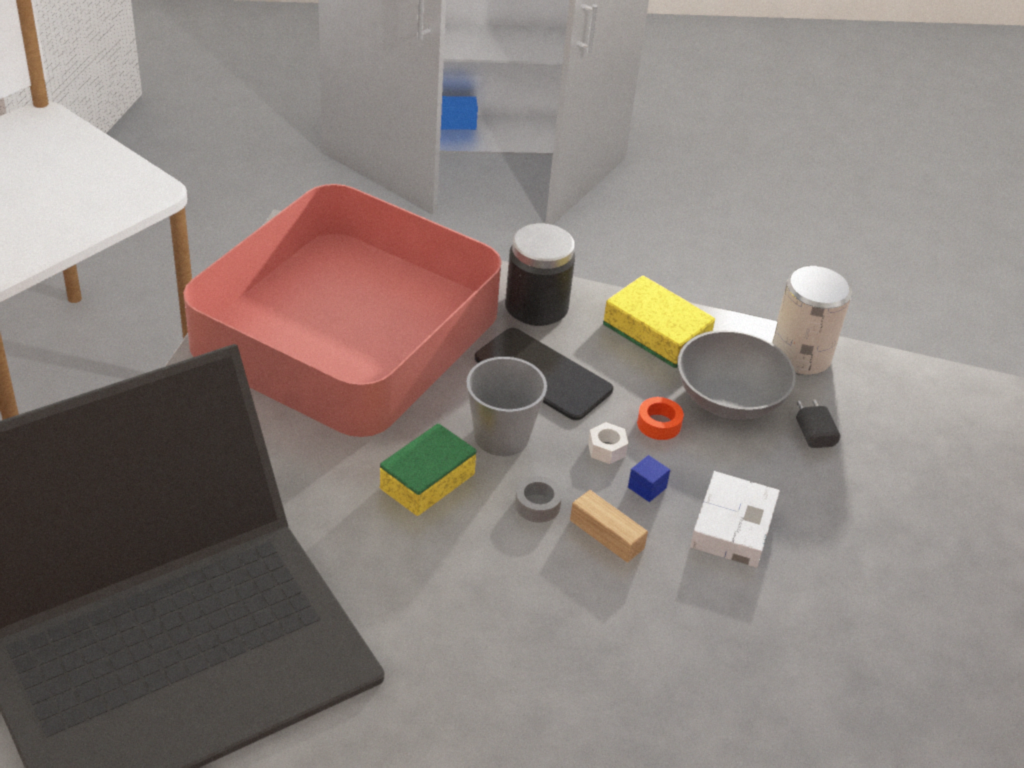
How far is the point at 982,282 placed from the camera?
319.3cm

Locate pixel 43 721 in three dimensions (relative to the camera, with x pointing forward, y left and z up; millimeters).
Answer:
(1254, 410, -295)

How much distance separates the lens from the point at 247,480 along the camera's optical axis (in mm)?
1412

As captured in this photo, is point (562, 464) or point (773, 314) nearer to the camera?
point (562, 464)

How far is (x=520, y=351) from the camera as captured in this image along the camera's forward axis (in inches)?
65.60

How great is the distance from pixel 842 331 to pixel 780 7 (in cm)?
137.0

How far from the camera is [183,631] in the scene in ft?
4.376

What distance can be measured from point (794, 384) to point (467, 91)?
2070 mm

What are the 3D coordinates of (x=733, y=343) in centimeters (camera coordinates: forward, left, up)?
(166.9, -25.8, 4.7)

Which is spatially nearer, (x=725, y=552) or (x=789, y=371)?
(x=725, y=552)

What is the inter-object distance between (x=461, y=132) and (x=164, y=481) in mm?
2234

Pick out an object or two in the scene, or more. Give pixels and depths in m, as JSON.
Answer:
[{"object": "sponge", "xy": [427, 469], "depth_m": 1.474}]

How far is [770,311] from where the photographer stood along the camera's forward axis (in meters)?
3.064

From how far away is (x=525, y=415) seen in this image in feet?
4.925

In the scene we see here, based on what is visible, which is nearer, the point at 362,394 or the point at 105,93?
the point at 362,394

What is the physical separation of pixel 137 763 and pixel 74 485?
10.45 inches

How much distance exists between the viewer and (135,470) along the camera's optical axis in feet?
4.446

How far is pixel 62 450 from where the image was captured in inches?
51.93
